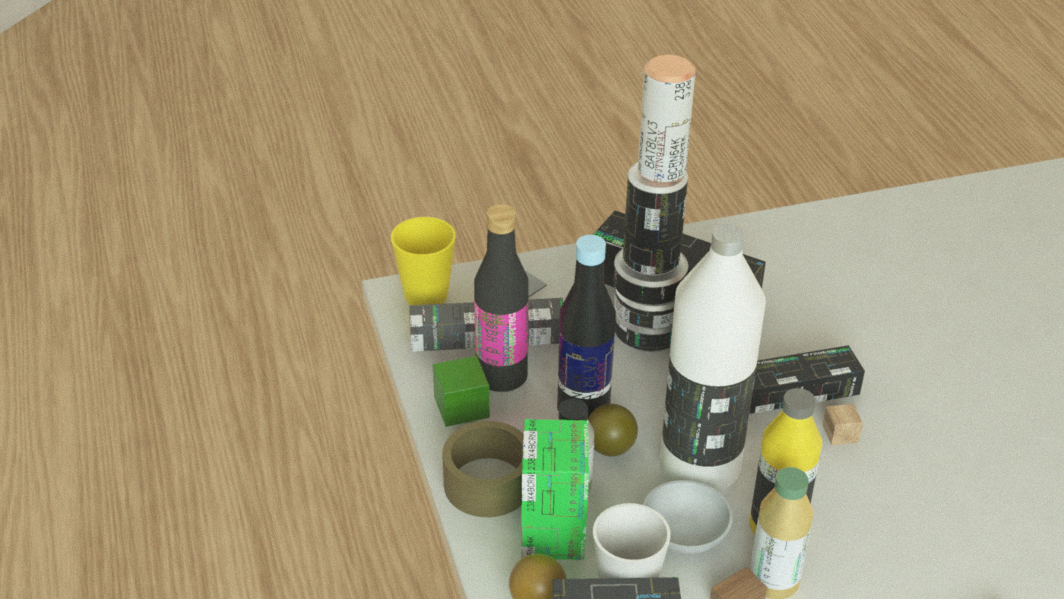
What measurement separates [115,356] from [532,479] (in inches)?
75.78

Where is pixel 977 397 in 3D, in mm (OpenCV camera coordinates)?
(509, 111, 1650)

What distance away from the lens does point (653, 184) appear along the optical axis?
5.161ft

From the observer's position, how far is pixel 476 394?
1.58m

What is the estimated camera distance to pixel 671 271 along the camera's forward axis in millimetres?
1652

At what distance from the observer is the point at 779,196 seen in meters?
3.57

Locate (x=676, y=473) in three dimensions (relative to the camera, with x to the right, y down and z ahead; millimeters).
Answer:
(153, 185, 1529)

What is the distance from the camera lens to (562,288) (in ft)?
5.88

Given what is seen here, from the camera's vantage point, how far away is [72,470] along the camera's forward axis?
9.294ft

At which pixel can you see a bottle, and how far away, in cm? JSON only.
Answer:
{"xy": [587, 331], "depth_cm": 152.0}

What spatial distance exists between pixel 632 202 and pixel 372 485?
1.37 m

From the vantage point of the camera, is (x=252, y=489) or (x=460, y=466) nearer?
(x=460, y=466)

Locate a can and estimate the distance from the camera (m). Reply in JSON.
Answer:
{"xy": [666, 118], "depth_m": 1.516}

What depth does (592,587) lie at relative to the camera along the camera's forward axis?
1337mm

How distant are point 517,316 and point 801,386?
0.33 metres

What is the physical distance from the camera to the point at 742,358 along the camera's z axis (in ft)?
4.65

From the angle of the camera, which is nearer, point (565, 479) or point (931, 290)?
point (565, 479)

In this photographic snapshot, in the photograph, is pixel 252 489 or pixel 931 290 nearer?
pixel 931 290

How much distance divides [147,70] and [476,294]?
269.3 cm
